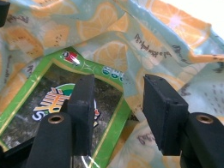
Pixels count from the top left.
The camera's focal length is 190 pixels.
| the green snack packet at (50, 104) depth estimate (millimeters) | 175 |
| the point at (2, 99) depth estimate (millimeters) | 189 |
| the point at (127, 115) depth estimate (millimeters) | 171 |
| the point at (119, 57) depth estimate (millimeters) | 178 |
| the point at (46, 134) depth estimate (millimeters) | 62 |
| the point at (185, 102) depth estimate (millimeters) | 77 |
